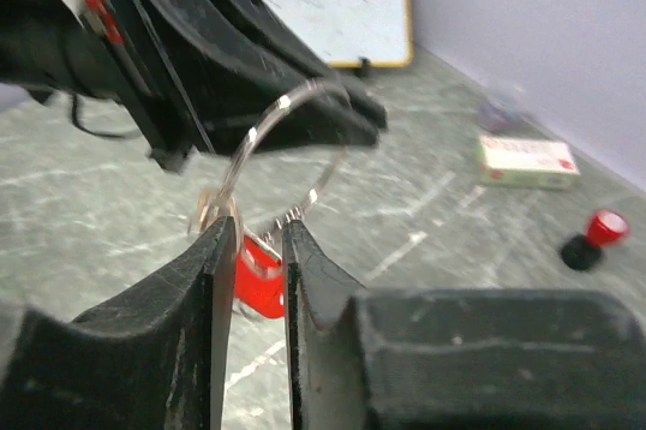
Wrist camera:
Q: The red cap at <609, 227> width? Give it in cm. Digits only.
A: 4.1
